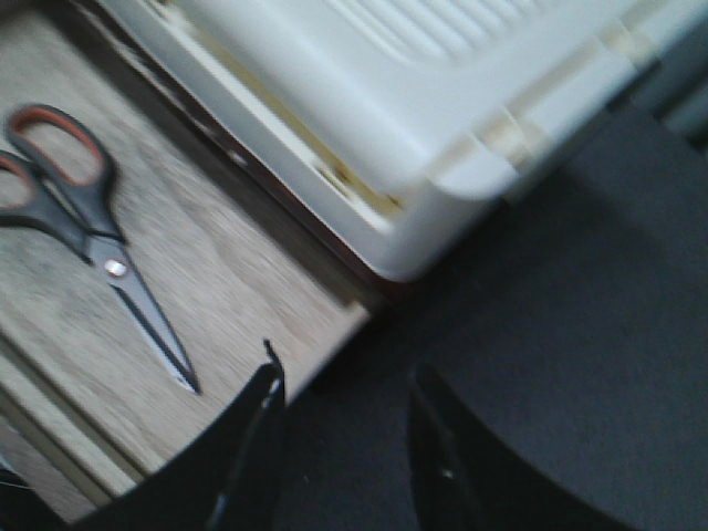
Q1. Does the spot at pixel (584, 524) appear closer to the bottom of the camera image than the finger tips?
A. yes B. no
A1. A

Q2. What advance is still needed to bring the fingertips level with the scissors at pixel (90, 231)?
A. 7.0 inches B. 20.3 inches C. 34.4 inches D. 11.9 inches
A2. A

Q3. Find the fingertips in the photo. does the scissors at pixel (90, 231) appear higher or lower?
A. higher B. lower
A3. A

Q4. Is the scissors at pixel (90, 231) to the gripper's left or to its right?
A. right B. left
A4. B

